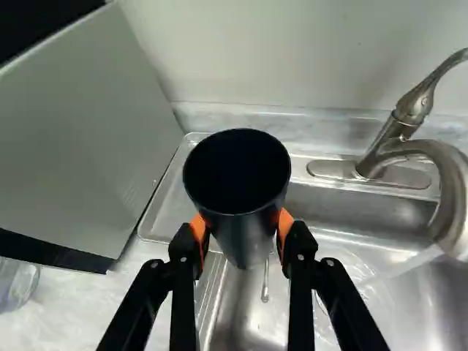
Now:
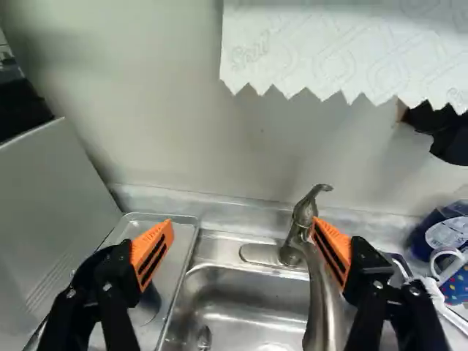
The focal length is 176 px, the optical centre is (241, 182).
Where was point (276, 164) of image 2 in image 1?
[369, 50]
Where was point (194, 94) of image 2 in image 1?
out of view
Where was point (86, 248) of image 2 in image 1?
[161, 162]
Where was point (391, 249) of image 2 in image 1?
out of view
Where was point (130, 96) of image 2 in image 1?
out of view
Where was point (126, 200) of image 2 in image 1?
[187, 120]
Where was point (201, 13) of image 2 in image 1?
out of view
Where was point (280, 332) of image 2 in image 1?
[341, 245]
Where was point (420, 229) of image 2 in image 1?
out of view
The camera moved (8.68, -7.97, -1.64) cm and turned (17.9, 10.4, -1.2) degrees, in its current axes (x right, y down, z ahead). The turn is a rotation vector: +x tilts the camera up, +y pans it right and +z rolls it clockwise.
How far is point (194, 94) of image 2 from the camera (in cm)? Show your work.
In image 1: out of view, so can't triangulate
Depth ~ 34.0 cm
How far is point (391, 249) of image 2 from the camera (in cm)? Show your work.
In image 1: out of view, so can't triangulate
Depth ~ 49.2 cm
